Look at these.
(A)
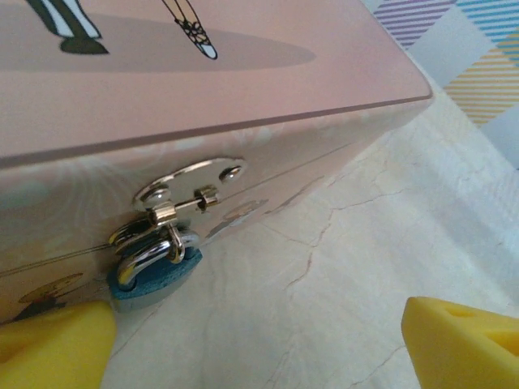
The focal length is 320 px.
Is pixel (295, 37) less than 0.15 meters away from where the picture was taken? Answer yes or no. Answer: Yes
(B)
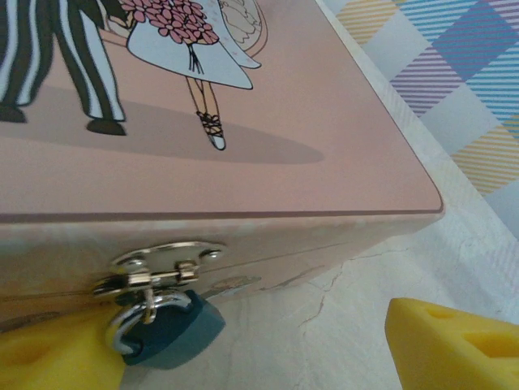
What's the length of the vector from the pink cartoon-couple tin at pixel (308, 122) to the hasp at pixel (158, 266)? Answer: Approx. 0.065 meters
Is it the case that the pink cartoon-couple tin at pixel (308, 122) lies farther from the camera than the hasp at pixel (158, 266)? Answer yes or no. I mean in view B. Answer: Yes
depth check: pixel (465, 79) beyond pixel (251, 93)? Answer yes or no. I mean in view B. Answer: Yes
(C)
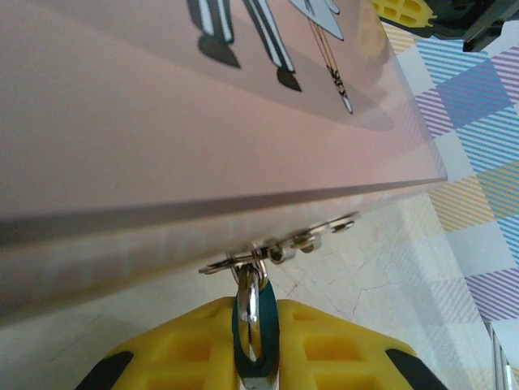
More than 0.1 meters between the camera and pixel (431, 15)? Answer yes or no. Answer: Yes
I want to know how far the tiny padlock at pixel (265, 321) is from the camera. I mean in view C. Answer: Approx. 0.072 meters
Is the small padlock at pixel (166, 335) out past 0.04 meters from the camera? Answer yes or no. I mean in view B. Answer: Yes
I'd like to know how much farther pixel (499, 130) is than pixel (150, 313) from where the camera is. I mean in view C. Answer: Approx. 0.426 meters
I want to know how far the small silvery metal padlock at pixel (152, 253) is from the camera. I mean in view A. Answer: Approx. 0.076 meters
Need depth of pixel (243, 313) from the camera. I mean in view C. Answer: Approx. 0.069 meters
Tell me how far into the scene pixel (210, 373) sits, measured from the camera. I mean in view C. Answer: Approx. 0.056 meters
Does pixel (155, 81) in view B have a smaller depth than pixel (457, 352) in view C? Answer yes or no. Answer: Yes
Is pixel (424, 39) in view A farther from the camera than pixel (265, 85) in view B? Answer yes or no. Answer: Yes
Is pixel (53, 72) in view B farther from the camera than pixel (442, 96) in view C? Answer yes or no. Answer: No
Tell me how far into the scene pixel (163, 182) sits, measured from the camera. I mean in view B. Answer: Approx. 0.063 meters
